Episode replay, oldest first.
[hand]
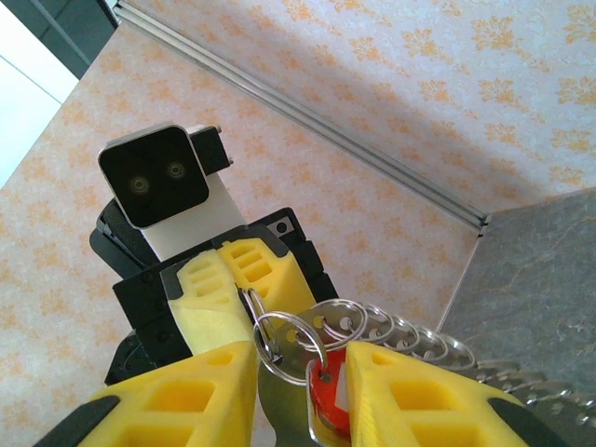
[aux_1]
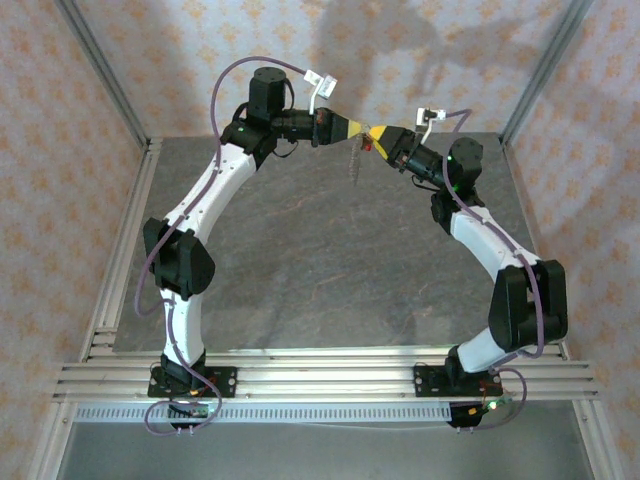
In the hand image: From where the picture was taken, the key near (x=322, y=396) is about 102 millimeters away.
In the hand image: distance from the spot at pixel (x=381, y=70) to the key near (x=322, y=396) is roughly 563 millimeters
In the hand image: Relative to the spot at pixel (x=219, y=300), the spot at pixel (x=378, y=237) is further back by 705 millimeters.
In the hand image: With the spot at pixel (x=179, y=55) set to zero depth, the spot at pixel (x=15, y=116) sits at 1283 millimeters.
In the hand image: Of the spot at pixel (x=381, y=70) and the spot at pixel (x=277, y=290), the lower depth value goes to the spot at pixel (x=277, y=290).
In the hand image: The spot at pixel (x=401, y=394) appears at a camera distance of 71 millimeters.
